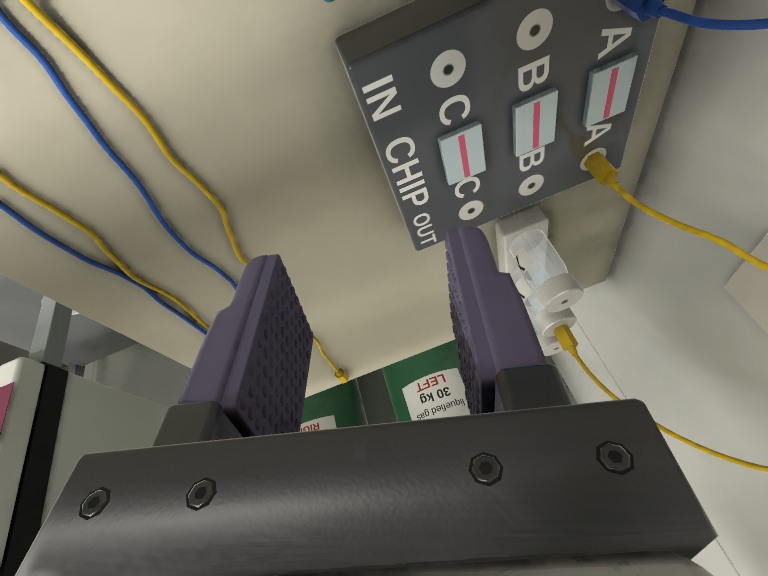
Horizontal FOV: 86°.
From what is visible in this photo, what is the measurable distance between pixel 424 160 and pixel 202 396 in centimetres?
22.5

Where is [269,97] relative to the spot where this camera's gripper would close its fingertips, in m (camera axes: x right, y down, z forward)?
(-0.065, -0.115, 0.116)

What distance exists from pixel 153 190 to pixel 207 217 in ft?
0.13

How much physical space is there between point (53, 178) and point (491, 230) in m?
0.35

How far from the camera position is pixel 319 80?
24.7 cm

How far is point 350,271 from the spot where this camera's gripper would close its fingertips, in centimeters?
27.3

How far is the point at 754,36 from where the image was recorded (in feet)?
0.83

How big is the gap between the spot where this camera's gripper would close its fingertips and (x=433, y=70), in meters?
0.15

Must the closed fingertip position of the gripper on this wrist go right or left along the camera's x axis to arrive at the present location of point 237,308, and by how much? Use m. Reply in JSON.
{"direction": "left", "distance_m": 0.034}

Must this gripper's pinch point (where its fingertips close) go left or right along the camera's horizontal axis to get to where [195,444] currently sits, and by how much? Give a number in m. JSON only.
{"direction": "left", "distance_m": 0.028}

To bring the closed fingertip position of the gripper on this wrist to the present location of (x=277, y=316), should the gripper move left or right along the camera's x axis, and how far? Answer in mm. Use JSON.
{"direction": "left", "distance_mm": 26}

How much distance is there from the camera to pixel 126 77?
0.716ft

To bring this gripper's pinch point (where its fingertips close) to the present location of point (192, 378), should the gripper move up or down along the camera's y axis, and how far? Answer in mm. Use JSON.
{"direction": "down", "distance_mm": 20}

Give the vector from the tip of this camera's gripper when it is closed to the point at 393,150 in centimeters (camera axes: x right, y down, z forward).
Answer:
(1.0, -8.7, 12.8)

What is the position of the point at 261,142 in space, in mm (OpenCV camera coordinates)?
(-80, -95, 269)

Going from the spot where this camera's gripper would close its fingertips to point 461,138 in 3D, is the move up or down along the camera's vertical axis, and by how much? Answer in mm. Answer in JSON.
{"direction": "up", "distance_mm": 95}

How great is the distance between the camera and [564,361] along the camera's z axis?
3.233 feet

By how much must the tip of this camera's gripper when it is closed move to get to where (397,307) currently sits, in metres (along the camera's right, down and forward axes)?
(0.019, 0.023, 0.349)

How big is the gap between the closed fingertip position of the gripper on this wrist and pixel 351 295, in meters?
0.31

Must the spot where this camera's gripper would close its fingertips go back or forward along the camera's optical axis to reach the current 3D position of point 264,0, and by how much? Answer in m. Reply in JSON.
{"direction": "forward", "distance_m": 0.076}
